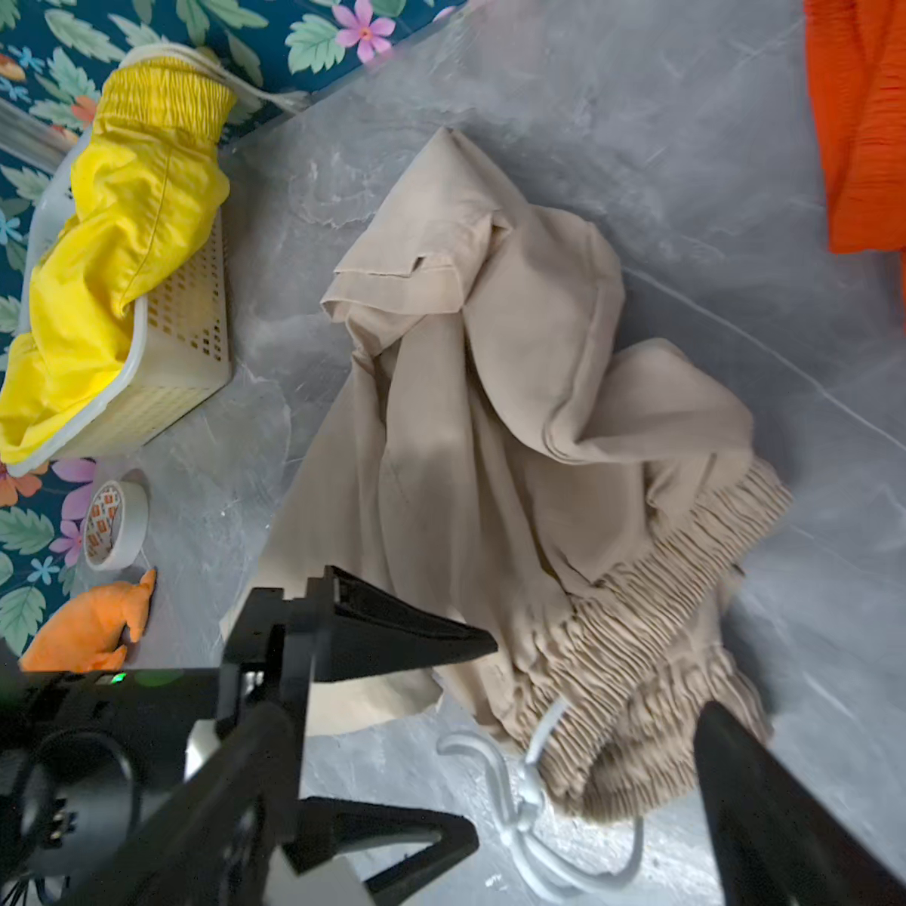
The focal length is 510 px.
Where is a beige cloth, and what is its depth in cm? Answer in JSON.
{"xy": [534, 479], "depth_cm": 26.9}
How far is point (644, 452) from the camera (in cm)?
19.6
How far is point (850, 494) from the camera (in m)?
0.228
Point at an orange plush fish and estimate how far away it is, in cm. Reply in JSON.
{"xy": [76, 643], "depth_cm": 49.6}
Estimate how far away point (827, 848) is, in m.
0.062
